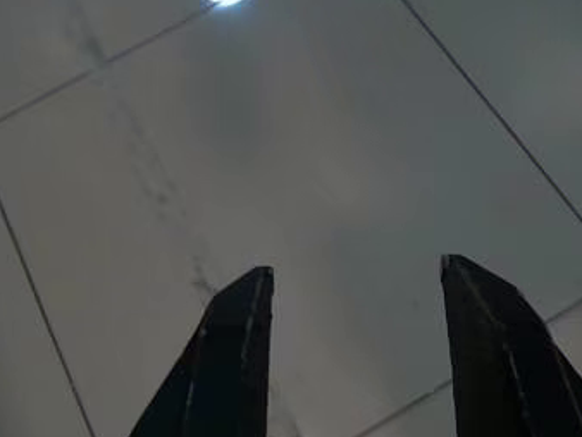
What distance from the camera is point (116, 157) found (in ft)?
2.839

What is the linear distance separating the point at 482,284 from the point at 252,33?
0.842 metres

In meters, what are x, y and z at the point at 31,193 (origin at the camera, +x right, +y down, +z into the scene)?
(-0.314, -0.030, 0.864)

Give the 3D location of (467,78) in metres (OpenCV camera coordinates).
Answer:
(0.211, -0.168, 0.843)

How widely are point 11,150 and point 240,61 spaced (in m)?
0.307

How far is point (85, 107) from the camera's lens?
0.895 meters

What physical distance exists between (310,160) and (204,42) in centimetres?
22.1

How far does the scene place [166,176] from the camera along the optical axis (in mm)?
847

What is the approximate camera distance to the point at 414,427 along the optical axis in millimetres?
713

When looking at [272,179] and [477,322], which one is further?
[272,179]

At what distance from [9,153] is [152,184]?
0.639ft

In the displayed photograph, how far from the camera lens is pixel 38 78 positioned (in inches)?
36.30

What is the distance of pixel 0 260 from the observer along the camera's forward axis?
2.757 ft

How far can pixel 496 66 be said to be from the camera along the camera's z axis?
33.24 inches

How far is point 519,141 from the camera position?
2.656ft

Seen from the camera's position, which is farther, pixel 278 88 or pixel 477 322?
pixel 278 88

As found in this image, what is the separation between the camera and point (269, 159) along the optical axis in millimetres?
839

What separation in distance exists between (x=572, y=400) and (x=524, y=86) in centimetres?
81.3

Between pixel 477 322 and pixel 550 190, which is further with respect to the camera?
pixel 550 190

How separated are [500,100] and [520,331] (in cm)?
79.0

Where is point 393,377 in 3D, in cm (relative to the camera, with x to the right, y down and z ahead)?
(10.6, 16.4, 73.3)
